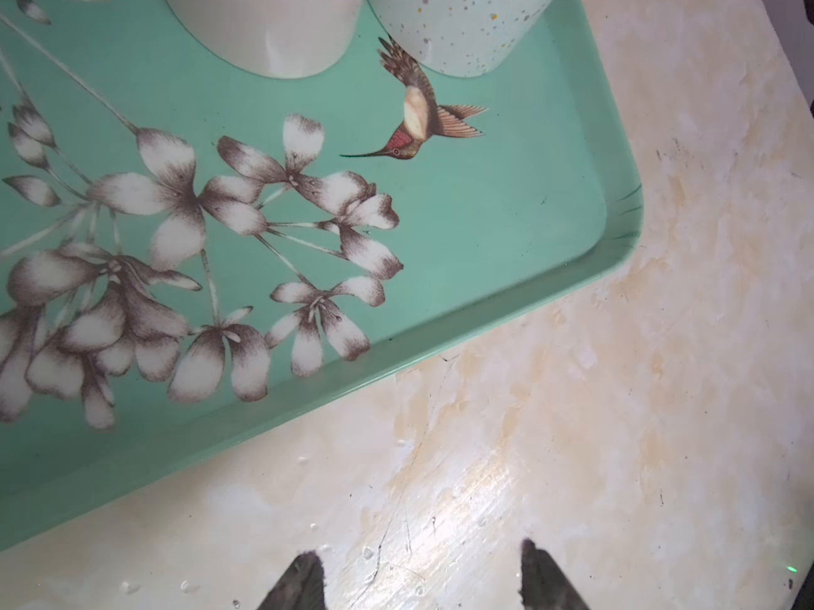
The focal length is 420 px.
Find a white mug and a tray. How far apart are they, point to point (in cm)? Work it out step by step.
White mug: pixel (275, 27), depth ≈ 15.6 cm
Tray: pixel (518, 205), depth ≈ 22.5 cm
Offset in the image plane ≈ 11.4 cm
Depth offset = 22.5 - 15.6 = 6.9 cm
Total distance = sqrt(offset in the image plane^2 + depth offset^2) = sqrt(11.4^2 + 6.9^2) = 13.3 cm
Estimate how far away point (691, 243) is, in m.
0.282
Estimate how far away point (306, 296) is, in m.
0.176
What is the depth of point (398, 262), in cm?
19.4
